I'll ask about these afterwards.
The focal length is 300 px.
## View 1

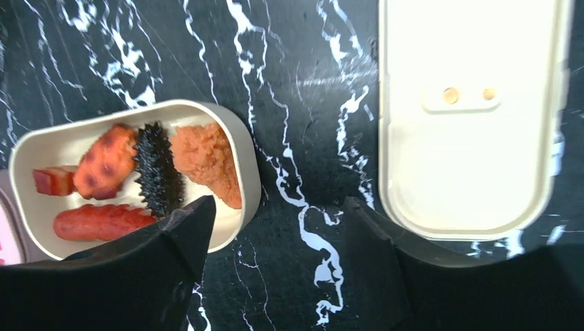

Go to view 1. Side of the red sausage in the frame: left.
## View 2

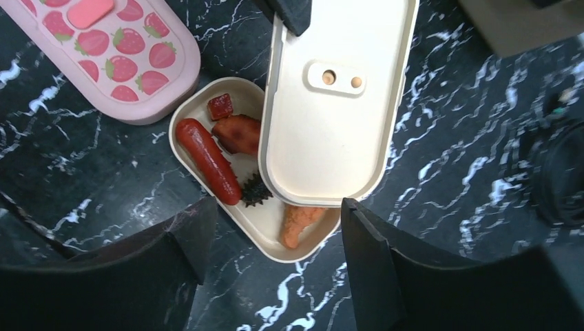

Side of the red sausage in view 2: left.
